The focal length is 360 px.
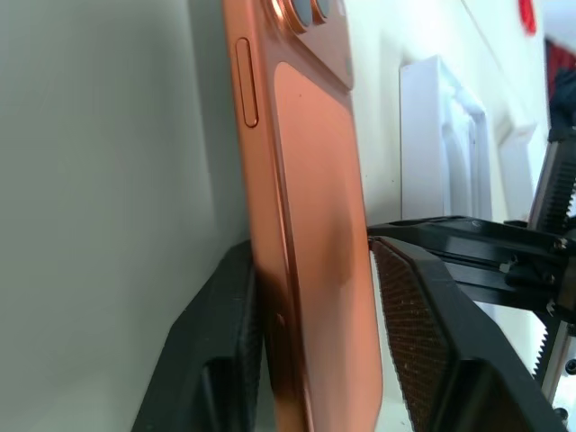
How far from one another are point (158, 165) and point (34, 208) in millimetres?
27

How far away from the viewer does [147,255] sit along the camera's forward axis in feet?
0.263

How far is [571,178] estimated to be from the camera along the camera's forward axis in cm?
15.3

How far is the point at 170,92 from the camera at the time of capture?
89 millimetres

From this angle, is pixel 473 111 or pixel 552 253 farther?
pixel 473 111

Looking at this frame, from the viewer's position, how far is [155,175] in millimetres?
83

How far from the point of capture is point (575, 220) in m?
0.154

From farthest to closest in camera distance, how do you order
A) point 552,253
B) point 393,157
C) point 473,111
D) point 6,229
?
point 473,111
point 393,157
point 552,253
point 6,229

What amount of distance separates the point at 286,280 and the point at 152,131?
4.7 centimetres

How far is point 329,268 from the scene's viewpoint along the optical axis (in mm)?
104

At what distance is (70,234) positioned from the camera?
71 millimetres

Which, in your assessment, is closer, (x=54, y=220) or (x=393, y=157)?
(x=54, y=220)

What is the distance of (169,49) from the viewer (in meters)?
0.090

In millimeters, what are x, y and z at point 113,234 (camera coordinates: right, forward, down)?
(-38, 76, 4)

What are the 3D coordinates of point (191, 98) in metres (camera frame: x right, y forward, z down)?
(-0.025, 0.092, -0.031)

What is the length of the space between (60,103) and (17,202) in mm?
22

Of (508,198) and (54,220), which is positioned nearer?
(54,220)

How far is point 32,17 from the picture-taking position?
0.070m

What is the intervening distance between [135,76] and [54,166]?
0.029 meters

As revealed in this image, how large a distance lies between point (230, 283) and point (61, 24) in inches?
2.57

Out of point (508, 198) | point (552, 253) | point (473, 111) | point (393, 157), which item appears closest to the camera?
point (552, 253)

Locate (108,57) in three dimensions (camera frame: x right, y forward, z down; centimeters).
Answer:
(-4.1, 8.0, -3.7)
